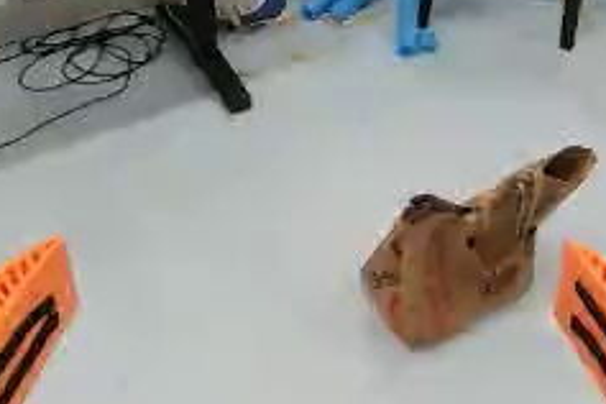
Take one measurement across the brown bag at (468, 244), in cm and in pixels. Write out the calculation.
Real span ≈ 42.8 cm
Opposite edges: (375, 300), (586, 175)
Span in pixels = √((586 − 375)² + (300 − 175)²) = 245 px
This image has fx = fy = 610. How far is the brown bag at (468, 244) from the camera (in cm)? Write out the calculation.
Distance = focal length × real span / span in pixels = 610 × 42.8 / 245 = 106.6 cm
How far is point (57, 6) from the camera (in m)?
1.787
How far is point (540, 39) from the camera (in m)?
1.834
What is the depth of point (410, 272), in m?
0.990
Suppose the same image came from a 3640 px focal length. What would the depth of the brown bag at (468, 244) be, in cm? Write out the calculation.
Distance = focal length × real span / span in pixels = 3640 × 42.8 / 245 = 635.9 cm
